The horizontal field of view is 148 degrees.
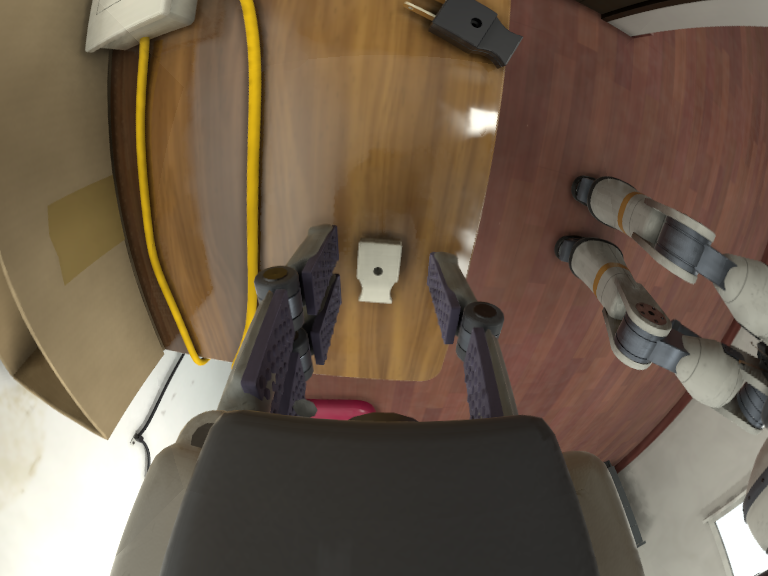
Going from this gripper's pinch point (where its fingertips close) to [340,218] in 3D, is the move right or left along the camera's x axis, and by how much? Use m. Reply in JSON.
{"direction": "left", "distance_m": 0.025}

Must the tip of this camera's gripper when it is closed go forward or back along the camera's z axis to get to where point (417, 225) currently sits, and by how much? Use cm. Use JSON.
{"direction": "forward", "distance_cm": 3.6}

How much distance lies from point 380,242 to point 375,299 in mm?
39

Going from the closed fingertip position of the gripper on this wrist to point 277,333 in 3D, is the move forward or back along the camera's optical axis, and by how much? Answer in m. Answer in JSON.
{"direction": "back", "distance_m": 0.061}

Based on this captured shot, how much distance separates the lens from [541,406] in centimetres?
107.4

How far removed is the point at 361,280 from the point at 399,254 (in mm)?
29

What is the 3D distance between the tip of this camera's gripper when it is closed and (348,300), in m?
0.07

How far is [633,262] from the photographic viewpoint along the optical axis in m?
0.72

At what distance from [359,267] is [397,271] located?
0.02 metres

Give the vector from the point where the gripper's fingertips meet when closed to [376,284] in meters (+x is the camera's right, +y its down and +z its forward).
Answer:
(-0.004, -0.001, 0.051)

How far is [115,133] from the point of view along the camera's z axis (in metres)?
0.13

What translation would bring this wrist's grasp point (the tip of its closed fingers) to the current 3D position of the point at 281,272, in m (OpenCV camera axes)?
(-0.033, -0.004, -0.041)

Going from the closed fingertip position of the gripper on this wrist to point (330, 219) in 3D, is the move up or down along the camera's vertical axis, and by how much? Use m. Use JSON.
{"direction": "up", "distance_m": 0.038}

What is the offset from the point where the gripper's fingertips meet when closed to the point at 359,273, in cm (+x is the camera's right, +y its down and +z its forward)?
(-1.5, -0.7, 4.4)

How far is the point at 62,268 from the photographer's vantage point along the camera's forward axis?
0.10 meters

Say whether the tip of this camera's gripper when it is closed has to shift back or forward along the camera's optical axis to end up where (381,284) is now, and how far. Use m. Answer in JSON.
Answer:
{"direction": "forward", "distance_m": 0.051}

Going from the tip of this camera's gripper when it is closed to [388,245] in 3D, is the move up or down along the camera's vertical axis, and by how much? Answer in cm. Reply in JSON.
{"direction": "up", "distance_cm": 2.3}

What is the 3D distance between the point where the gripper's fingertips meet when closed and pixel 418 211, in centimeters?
5.6

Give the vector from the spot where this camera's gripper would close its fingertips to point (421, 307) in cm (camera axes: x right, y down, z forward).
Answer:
(2.5, 1.4, 6.5)

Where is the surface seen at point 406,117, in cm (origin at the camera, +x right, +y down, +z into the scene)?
(1.2, -8.9, 13.7)
